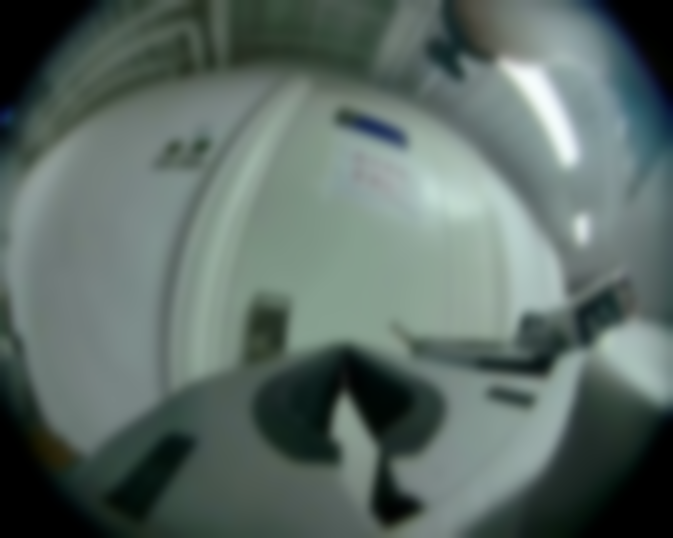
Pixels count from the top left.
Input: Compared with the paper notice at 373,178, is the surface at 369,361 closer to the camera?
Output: yes
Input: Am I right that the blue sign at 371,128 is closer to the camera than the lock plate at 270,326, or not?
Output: no
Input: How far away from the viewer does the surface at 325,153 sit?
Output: about 39.2cm
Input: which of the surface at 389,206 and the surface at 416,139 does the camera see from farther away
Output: the surface at 416,139
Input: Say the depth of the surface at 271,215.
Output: about 32.7cm
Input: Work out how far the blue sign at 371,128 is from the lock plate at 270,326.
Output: about 68.7cm
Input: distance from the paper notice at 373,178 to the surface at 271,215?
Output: about 29.9cm
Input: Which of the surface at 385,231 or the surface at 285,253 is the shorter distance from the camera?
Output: the surface at 285,253
